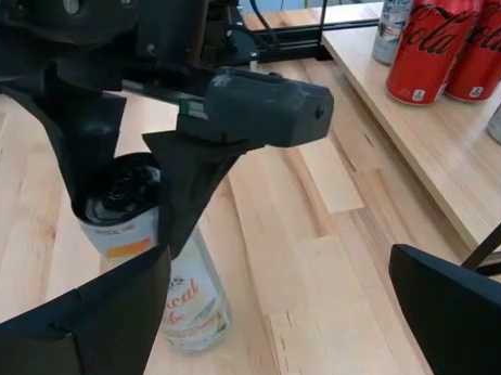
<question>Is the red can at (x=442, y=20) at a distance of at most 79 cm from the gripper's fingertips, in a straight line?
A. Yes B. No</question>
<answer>A</answer>
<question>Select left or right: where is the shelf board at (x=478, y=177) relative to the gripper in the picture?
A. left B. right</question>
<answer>B</answer>
